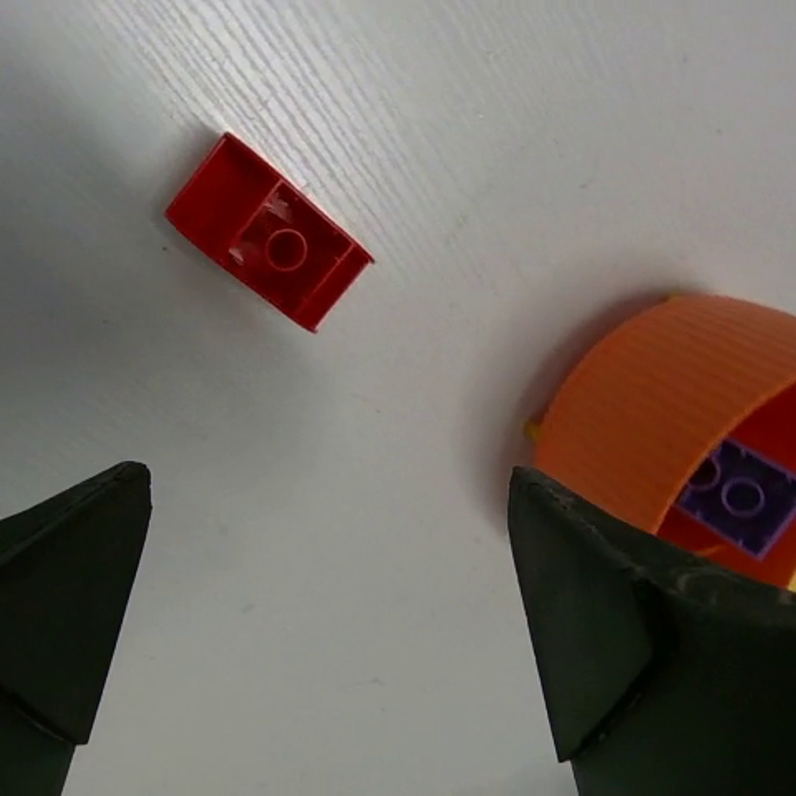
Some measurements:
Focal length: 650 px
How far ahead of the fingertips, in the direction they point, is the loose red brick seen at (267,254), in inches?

Approximately 3.0 inches.

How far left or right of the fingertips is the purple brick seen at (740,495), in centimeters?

Looks like 14.4 centimeters to the right.

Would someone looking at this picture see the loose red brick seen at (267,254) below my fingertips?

No.

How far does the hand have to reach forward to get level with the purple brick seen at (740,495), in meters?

About 0.040 meters.

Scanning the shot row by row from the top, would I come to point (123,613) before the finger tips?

No.

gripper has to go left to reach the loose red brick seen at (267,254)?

yes

